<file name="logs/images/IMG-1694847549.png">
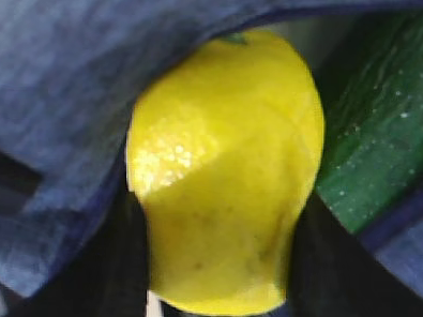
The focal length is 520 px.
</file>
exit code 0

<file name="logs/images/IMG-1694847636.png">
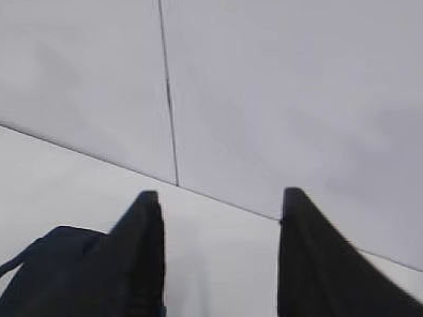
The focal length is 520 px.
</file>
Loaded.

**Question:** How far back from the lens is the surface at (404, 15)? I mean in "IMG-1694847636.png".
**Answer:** 43.6 cm

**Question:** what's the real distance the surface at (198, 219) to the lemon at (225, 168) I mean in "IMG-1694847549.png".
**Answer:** 1.2 cm

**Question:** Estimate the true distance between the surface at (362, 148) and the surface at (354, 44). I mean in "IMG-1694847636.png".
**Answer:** 13.2 cm

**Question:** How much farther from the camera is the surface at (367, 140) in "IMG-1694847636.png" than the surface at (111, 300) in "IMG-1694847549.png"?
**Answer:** 47.2 cm

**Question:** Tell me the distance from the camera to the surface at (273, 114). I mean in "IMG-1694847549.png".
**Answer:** 10.8 cm

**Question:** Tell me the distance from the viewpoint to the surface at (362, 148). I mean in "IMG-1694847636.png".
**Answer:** 56.3 cm

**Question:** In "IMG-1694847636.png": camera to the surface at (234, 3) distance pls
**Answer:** 50.2 cm

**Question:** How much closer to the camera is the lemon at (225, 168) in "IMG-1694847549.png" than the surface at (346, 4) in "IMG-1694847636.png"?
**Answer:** 34.3 cm

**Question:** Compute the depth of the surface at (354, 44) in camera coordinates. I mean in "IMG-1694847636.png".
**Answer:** 47.6 cm

